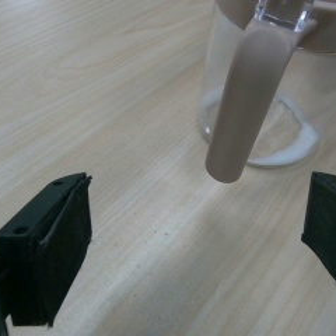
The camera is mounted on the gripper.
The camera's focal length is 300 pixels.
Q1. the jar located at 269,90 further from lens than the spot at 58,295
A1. yes

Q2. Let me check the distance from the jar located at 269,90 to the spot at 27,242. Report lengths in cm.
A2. That's roughly 8.8 centimeters.

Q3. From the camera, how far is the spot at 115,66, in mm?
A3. The camera is 231 millimeters from the spot at 115,66.

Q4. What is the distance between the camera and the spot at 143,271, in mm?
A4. About 138 millimeters.

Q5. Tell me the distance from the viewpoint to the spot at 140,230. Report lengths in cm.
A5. 15.0 centimeters or so.

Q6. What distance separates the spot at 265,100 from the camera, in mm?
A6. 107 millimeters, roughly.

